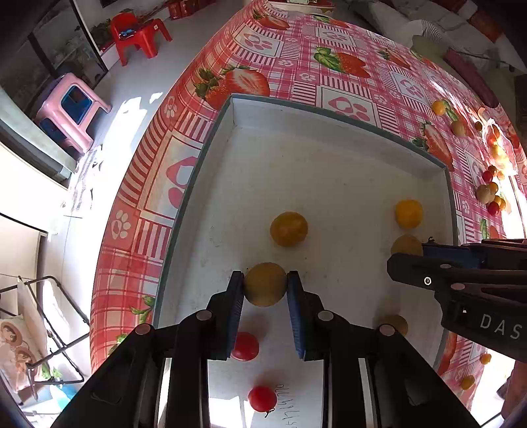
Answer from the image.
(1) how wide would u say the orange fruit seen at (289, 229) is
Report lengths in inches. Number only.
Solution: 1.0
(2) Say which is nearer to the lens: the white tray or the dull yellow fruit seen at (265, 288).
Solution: dull yellow fruit
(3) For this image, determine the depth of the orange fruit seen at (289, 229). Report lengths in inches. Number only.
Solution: 4.8
